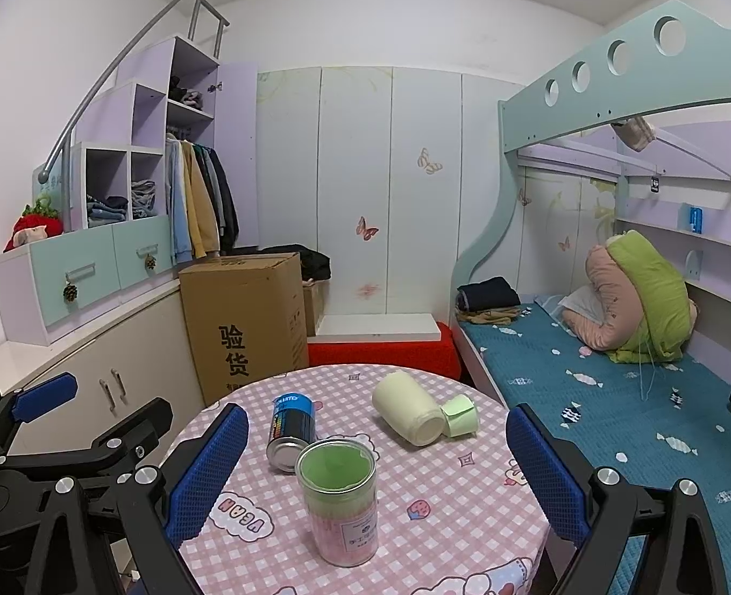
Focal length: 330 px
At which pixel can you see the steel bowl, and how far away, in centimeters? There isn't a steel bowl in this view.
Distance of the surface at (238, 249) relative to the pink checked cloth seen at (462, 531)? about 178 cm
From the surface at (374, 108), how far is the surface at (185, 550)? about 192 cm
